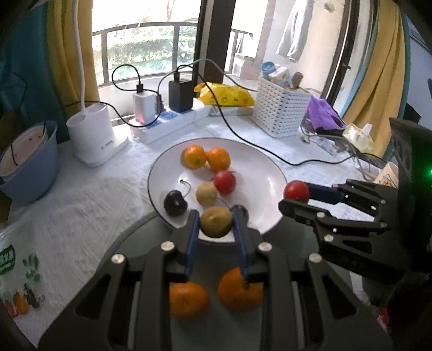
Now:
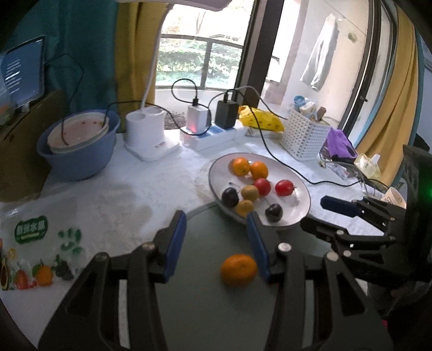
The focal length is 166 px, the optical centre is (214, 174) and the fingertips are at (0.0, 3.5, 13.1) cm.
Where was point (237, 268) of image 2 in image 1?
[179, 304]
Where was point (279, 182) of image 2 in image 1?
[243, 171]
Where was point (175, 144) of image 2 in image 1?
[123, 141]
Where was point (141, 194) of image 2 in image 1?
[84, 207]
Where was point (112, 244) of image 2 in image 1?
[62, 269]
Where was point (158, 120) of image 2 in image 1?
[101, 117]
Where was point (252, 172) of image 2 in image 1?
[210, 162]
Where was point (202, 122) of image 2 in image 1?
[150, 109]
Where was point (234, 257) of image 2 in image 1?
[179, 286]
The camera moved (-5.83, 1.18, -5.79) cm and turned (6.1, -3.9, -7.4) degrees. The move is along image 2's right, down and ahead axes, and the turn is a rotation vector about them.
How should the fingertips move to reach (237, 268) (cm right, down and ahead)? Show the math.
Match in image 1: (179, 304)
Lens distortion: too large to triangulate
Depth by eye: about 14.6 cm
Right of the camera: about 2.2 cm
Down from the camera: about 9.4 cm
Offset = (right, down, depth) - fingertips = (2.2, 9.4, 14.6) - (0.0, 3.5, 13.1) = (2.2, 5.9, 1.5) cm
Is that point where the fingertips would close? no
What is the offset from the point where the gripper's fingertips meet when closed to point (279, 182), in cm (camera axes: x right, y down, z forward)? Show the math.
Match in image 1: (243, 171)
Lens distortion: too large to triangulate
Depth by eye: about 27.3 cm
Right of the camera: about 11.2 cm
Down from the camera: about 1.3 cm
Offset = (right, down, depth) - fingertips = (11.2, 1.3, 27.3) - (0.0, 3.5, 13.1) = (11.2, -2.2, 14.2) cm
Is that point where the fingertips would close? no
